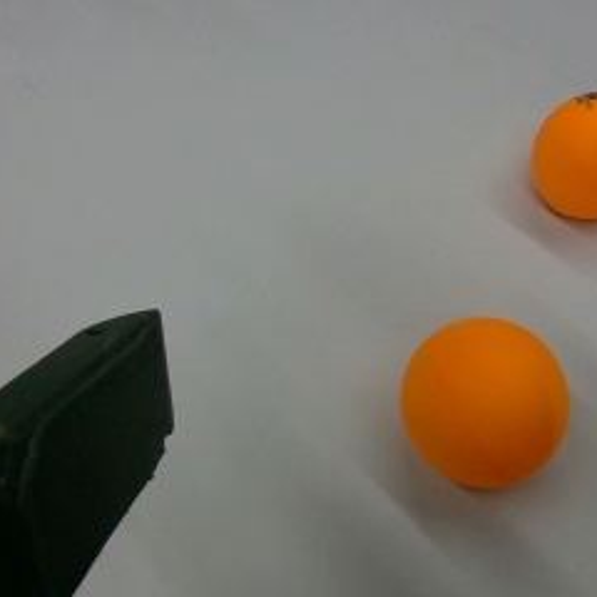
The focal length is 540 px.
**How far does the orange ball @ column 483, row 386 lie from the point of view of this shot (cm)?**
Roughly 11.6 centimeters from the viewpoint.

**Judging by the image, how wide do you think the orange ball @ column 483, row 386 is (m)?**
roughly 0.037 meters

